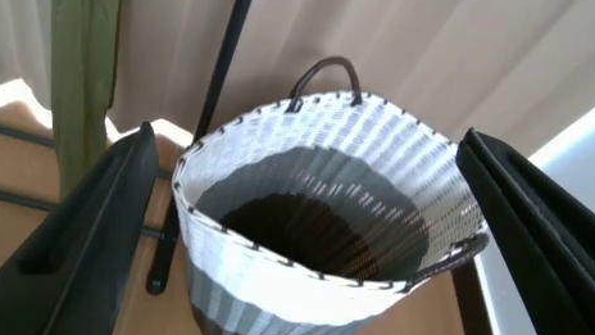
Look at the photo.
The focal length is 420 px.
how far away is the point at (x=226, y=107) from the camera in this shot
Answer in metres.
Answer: 1.000 m
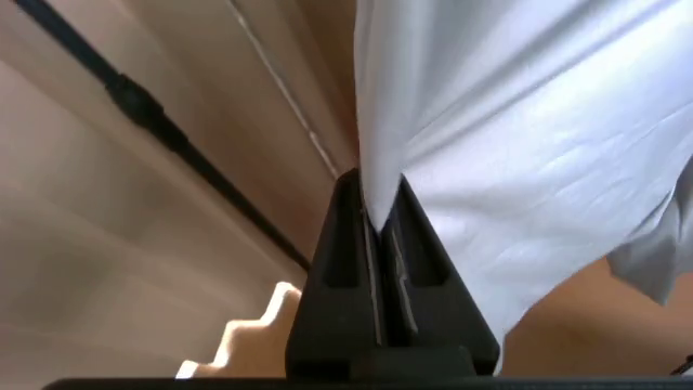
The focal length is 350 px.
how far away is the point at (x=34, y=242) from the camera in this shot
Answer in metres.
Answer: 0.619 m
